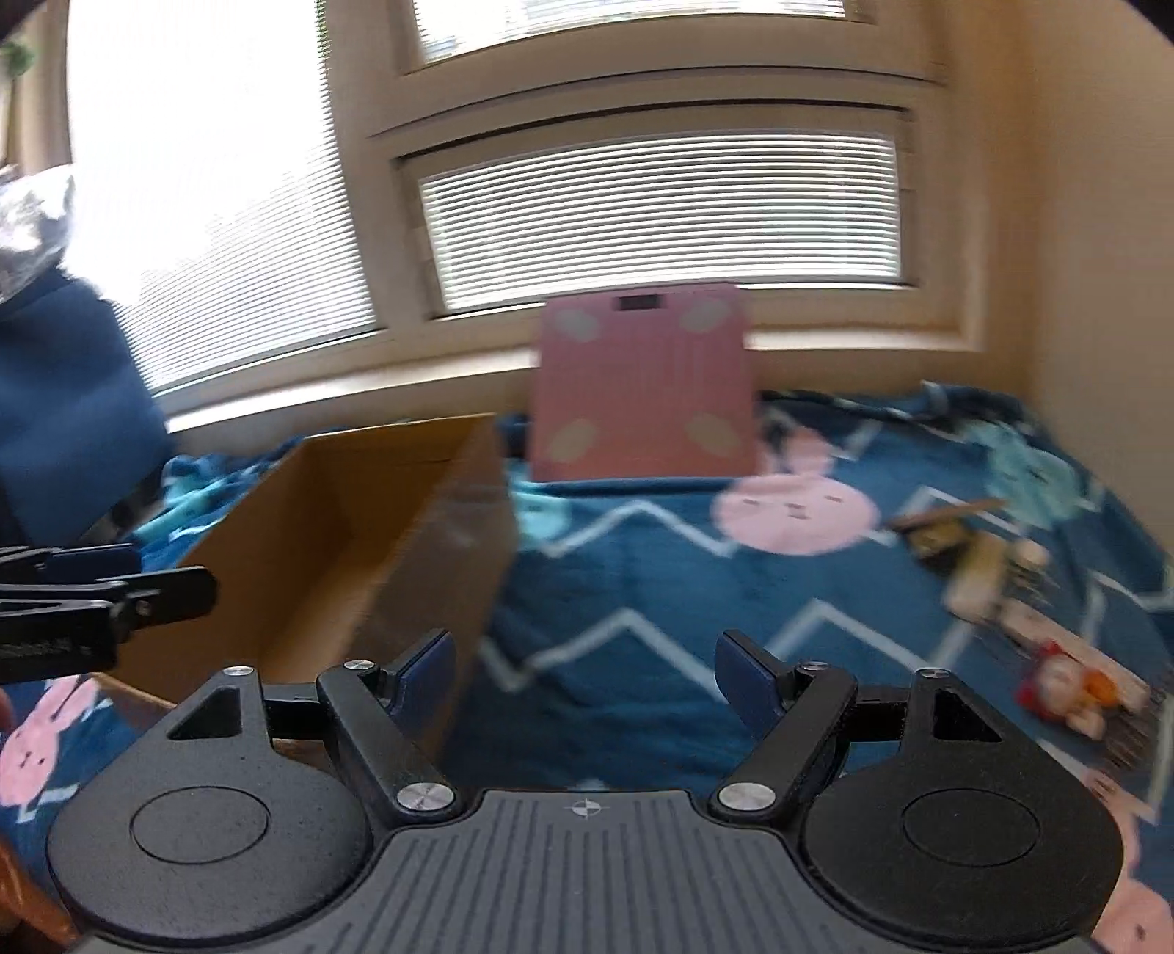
the pink bathroom scale_width (inches) ... 10.2
larger camera distance the pink bathroom scale or the open cardboard box ... pink bathroom scale
